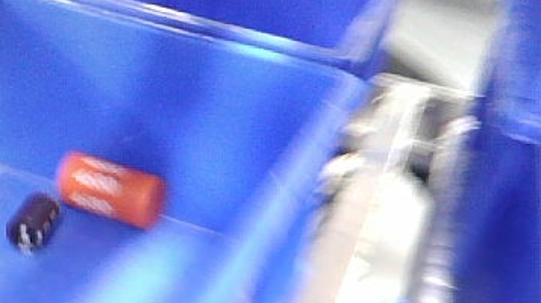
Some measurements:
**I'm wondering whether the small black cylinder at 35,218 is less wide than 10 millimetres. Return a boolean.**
False

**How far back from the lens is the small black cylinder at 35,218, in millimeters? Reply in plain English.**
About 567 millimetres from the camera.

